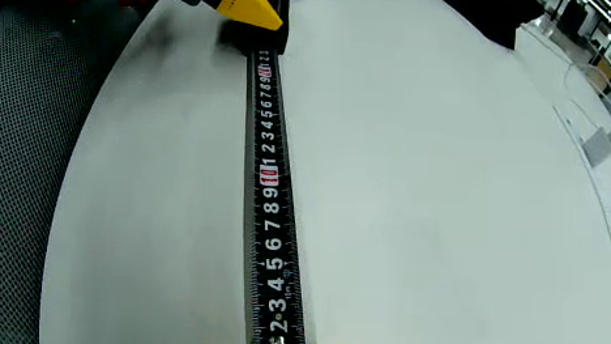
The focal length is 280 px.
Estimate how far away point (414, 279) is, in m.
0.141
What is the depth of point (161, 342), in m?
0.126
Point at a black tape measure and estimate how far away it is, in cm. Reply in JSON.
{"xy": [277, 330], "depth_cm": 11.3}
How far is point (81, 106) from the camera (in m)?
0.203
